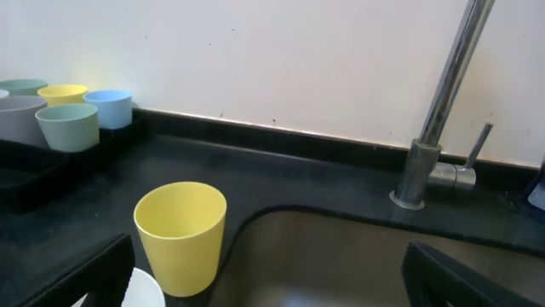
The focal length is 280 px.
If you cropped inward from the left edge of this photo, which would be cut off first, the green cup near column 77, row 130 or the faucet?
the green cup
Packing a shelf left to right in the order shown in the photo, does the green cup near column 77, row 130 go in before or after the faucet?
before
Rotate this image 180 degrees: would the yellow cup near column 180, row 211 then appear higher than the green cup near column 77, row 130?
yes
